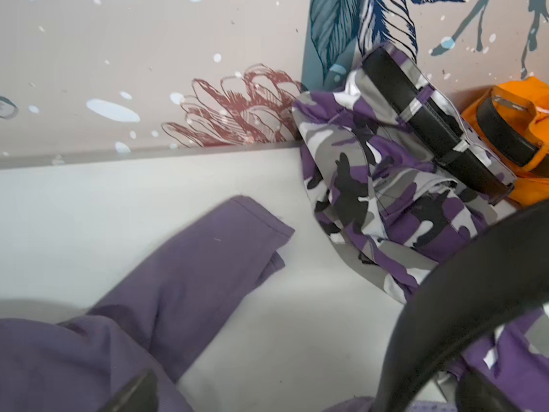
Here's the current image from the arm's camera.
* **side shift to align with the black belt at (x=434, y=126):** right by 16.3 centimeters
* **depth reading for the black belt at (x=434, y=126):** 41.1 centimeters
